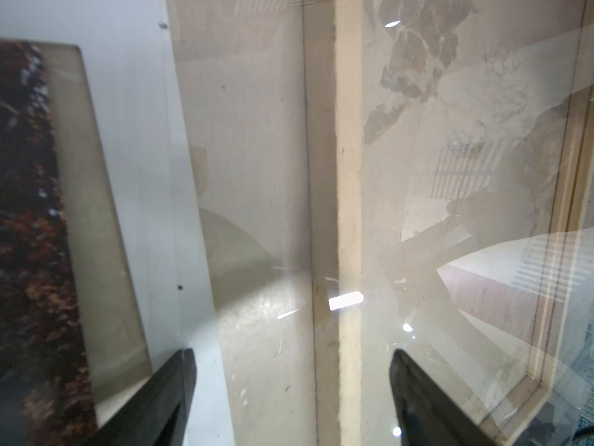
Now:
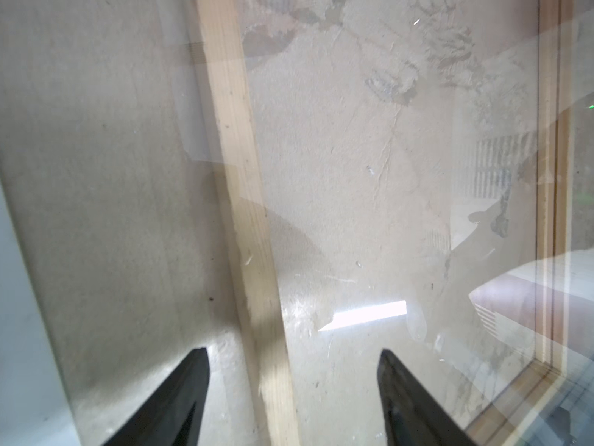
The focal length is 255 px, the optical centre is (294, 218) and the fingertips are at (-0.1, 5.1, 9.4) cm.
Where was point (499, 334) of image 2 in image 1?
[502, 348]
